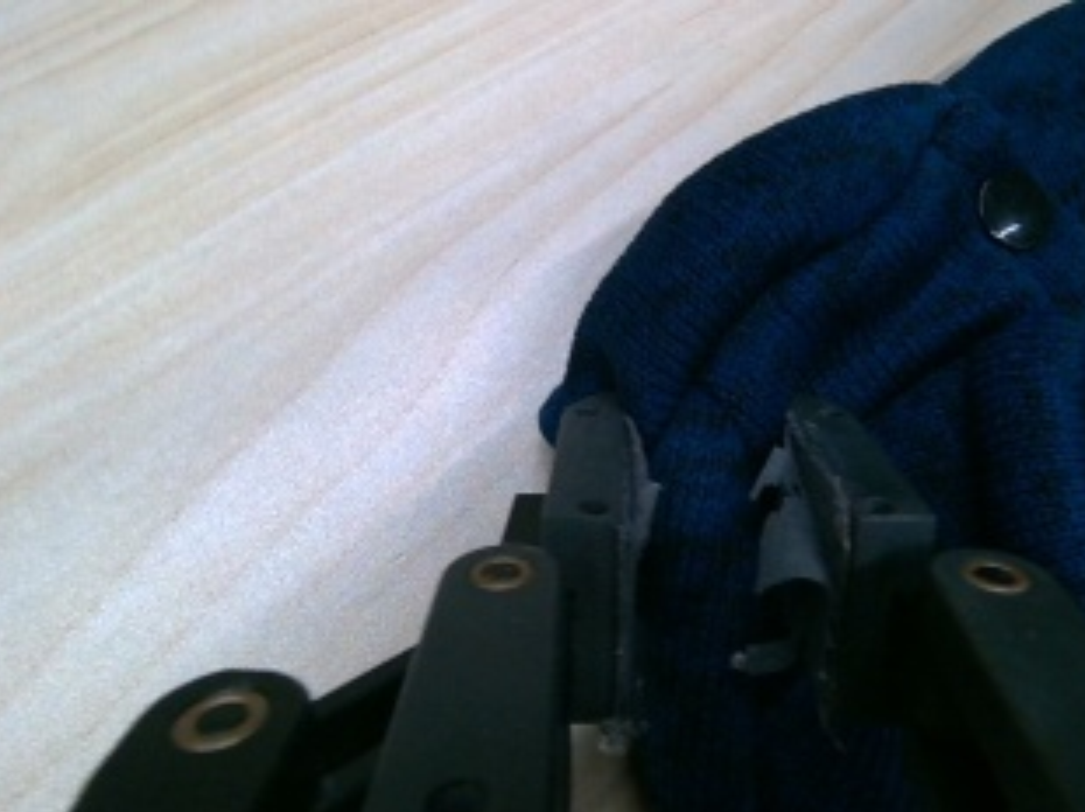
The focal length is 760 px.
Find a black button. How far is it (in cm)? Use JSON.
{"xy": [1013, 211], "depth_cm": 9.9}
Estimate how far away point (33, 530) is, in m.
0.104
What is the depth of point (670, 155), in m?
0.139
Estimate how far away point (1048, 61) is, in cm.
11.4
